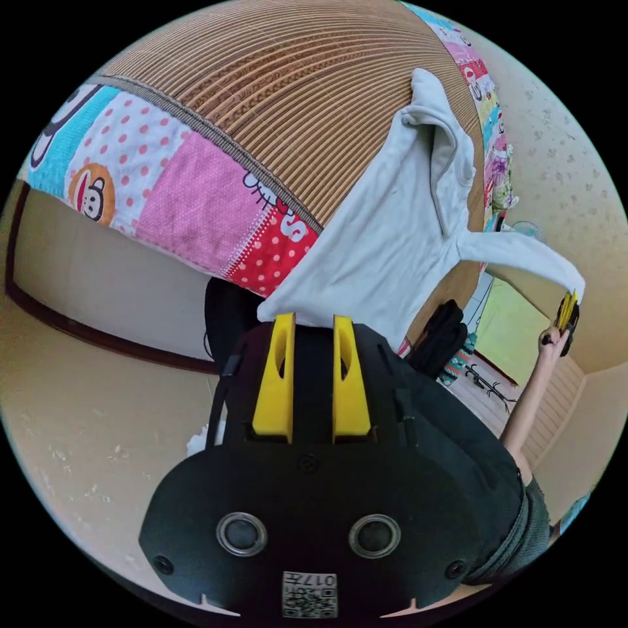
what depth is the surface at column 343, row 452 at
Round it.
5 cm
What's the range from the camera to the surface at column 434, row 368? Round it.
100 cm
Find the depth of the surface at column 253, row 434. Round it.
6 cm
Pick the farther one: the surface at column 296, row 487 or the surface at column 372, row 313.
the surface at column 372, row 313
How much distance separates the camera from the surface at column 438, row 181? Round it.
32 cm
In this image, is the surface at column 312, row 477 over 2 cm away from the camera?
yes
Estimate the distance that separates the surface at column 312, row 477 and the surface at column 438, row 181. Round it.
58 cm
